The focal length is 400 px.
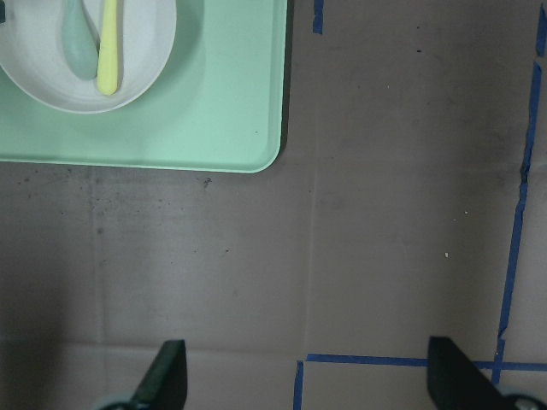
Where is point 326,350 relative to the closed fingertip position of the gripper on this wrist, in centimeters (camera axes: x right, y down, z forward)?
(5.0, 11.5, 31.4)

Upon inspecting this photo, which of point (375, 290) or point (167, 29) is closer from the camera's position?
point (167, 29)

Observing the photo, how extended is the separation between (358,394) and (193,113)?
385 millimetres

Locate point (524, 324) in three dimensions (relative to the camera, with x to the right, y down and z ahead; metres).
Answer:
(0.293, 0.139, 0.464)

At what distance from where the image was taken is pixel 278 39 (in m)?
0.413

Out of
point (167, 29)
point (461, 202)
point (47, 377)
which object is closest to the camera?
point (167, 29)

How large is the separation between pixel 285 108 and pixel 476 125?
0.674 ft

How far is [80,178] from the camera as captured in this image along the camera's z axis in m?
0.444

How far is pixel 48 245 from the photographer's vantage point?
1.502 feet

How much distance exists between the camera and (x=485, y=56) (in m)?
0.413

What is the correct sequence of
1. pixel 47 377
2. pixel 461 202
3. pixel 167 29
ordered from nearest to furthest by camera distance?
pixel 167 29
pixel 461 202
pixel 47 377

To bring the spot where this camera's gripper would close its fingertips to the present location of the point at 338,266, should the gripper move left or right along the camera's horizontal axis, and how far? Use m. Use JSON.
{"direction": "right", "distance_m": 0.061}

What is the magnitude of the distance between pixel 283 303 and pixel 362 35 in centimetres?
30.8

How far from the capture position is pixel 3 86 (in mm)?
429

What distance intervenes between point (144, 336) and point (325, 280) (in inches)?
8.88

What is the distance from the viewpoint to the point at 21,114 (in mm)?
433

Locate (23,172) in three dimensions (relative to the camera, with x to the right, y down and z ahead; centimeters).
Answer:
(-28.2, -3.9, 44.4)

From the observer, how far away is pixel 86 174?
1.455 ft

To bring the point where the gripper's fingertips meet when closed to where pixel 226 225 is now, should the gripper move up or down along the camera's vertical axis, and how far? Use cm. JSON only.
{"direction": "up", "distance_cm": 3.6}

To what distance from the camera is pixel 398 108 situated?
424 millimetres

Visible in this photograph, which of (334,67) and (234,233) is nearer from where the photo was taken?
(334,67)

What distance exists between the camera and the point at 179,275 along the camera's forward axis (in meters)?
0.462

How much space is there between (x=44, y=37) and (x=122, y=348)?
0.362 m

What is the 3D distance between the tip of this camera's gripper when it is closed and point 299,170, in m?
0.294

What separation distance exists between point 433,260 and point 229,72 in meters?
0.308

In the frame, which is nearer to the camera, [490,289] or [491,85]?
[491,85]

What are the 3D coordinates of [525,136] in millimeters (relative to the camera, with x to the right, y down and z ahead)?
(270, -76, 426)
